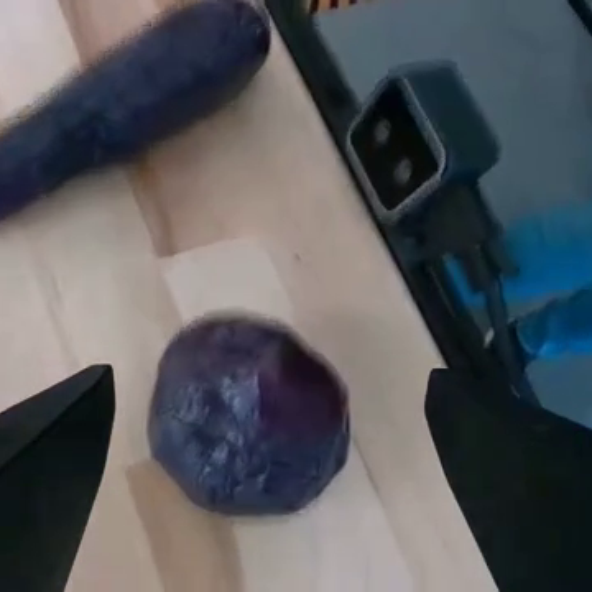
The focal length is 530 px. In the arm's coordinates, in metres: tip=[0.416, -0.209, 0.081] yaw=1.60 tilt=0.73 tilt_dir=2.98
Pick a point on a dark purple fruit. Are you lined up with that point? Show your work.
Dark purple fruit: at (250, 428)
Where the gripper would land if lowered straight down: (250, 419)
Error right in the image ≈ 0.000 m
Error up in the image ≈ -0.003 m
Image right, in the arm's axes = (cos(yaw), sin(yaw)) = (cos(1.60), sin(1.60)) = (-0.029, 1.000)
Image up, in the arm's axes = (-sin(yaw), cos(yaw)) = (-1.000, -0.029)
Move = error right × image right + error up × image up = 0.000 × (-0.029, 1.000) + (-0.003) × (-1.000, -0.029) = (0.003, 0.000) m
Goal = tip + move = (0.416, -0.209) + (0.003, 0.000) = (0.419, -0.209) m
Distance to move = √(0.003² + 0.000²) = 0.003 m
Lined up (within 0.02 m)? 0.003 < 0.02, so yes
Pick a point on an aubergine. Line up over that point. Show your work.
Aubergine: at (181, 68)
Where the gripper would land if lowered straight down: (250, 419)
Error right in the image ≈ -0.022 m
Error up in the image ≈ 0.132 m
Image right, in the arm's axes = (cos(yaw), sin(yaw)) = (cos(1.60), sin(1.60)) = (-0.029, 1.000)
Image up, in the arm's axes = (-sin(yaw), cos(yaw)) = (-1.000, -0.029)
Move = error right × image right + error up × image up = -0.022 × (-0.029, 1.000) + 0.132 × (-1.000, -0.029) = (-0.131, -0.026) m
Goal = tip + move = (0.416, -0.209) + (-0.131, -0.026) = (0.285, -0.235) m
Distance to move = √((-0.131)² + (-0.026)²) = 0.134 m
Lined up to begin with (within 0.02 m)? 0.134 ≥ 0.02, so no
